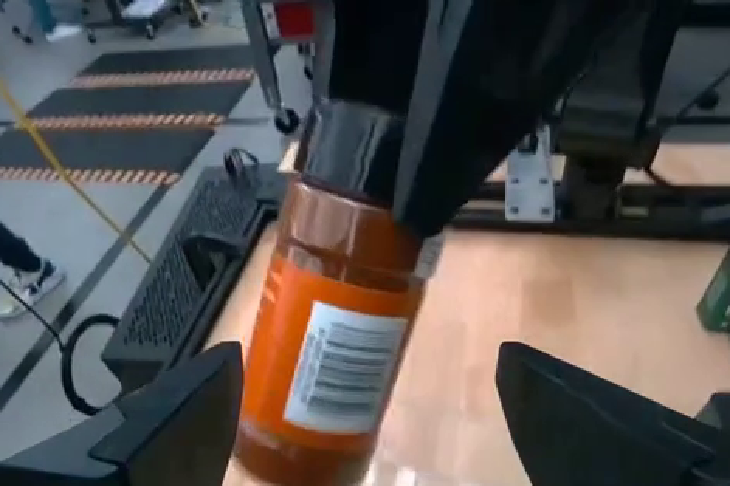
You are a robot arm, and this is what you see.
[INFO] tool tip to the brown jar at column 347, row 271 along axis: 1.7 cm
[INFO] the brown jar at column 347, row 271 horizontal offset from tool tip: 0.4 cm left
